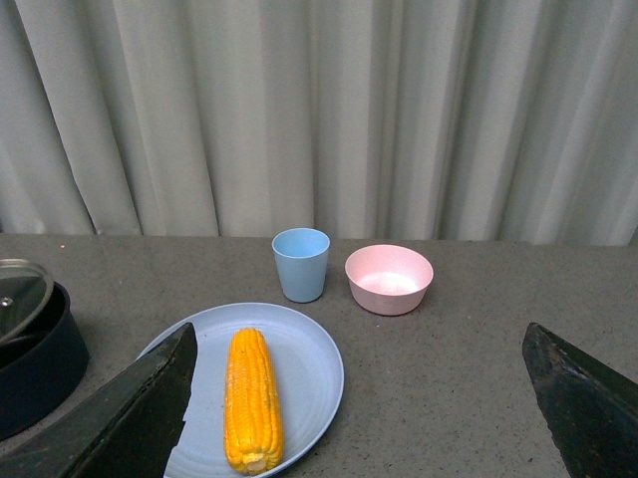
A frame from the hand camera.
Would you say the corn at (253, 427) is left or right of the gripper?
left
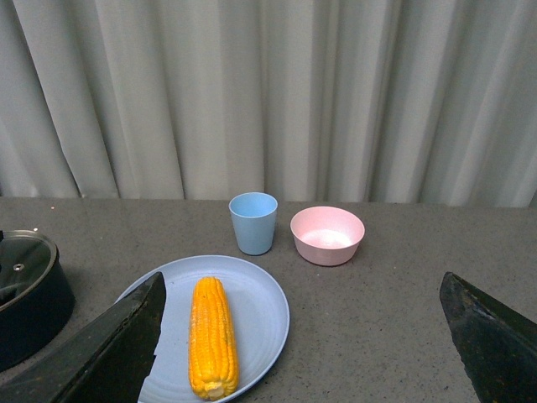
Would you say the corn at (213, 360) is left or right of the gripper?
left
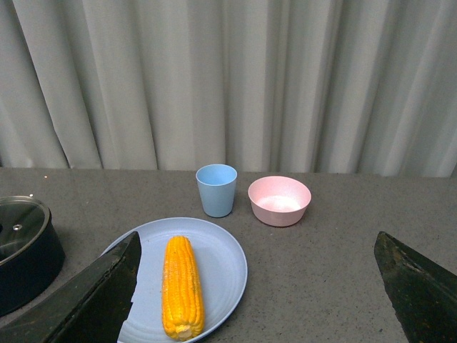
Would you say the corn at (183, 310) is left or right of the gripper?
left
